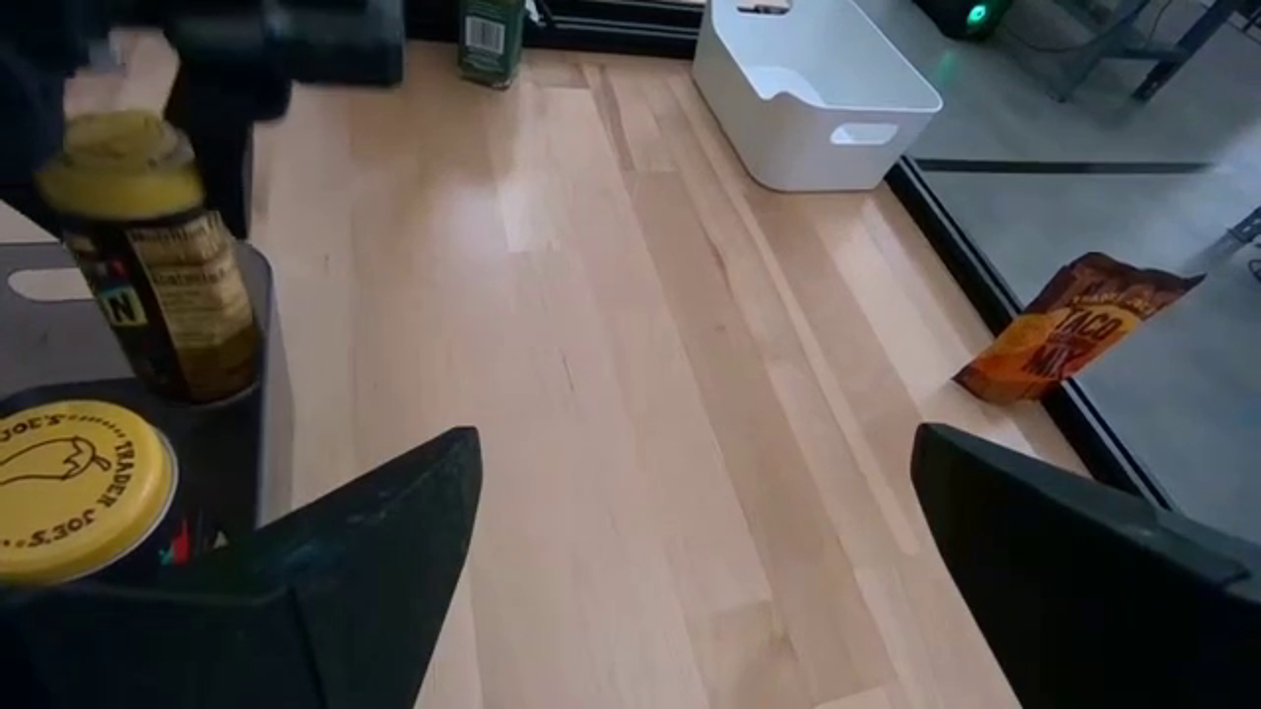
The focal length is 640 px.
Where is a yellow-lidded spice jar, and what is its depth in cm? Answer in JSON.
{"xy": [150, 243], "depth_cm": 19.8}
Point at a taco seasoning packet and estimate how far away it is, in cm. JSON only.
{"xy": [1100, 296], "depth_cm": 35.0}
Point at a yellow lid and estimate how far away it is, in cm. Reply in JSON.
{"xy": [121, 176], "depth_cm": 18.3}
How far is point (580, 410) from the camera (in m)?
0.35
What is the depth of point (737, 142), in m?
0.52
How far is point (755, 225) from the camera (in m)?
0.48
